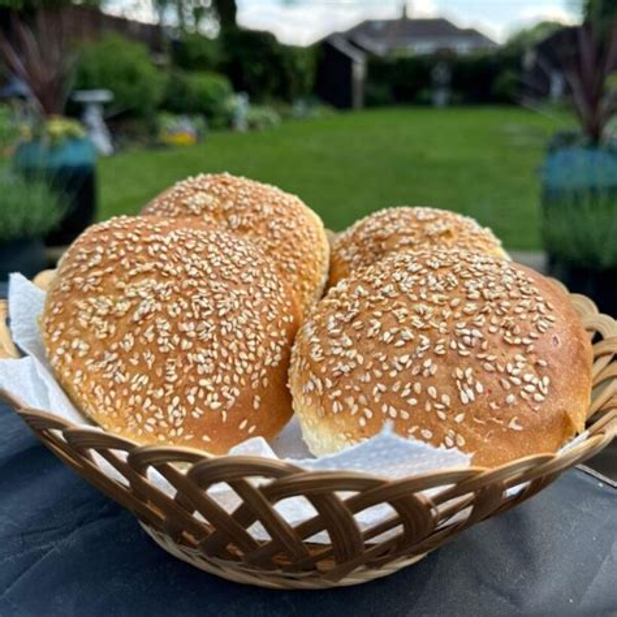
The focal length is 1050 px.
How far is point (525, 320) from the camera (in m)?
2.597
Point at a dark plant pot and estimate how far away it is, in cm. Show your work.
Position in the image: (64, 178)
Edges: (39, 139), (82, 231)
Span in pixels = sqrt((82 - 39)^2 + (231 - 139)^2) = 102 px
Physical span ≈ 42.0 cm
Depth = focal length * physical span / span in pixels = 1050 * 42.0 / 102 = 432.4 cm
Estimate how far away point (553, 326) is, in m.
2.604
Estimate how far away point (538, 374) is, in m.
2.571
